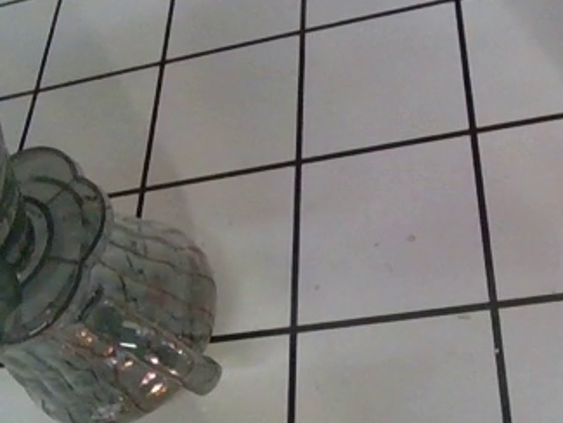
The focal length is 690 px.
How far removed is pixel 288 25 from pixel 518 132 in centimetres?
17.6

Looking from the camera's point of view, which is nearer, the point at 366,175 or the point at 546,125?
the point at 546,125

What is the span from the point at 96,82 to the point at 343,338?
0.880 feet

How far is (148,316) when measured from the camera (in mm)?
304

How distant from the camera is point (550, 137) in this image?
13.35 inches

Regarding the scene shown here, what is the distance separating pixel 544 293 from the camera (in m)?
0.302

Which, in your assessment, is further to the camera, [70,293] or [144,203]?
[144,203]

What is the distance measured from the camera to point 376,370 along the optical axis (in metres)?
0.316

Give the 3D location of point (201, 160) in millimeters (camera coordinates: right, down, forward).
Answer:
(-46, -30, 420)

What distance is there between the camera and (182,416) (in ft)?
1.128

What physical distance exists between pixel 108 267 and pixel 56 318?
0.104ft

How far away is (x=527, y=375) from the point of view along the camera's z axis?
0.288 meters

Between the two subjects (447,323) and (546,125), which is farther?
(546,125)

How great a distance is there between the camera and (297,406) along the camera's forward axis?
0.323m

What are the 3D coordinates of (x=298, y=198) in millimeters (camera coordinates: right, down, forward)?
(10, -7, 380)

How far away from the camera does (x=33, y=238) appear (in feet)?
0.946

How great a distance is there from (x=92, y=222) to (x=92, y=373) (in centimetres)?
7.0

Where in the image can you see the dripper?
[68,305]
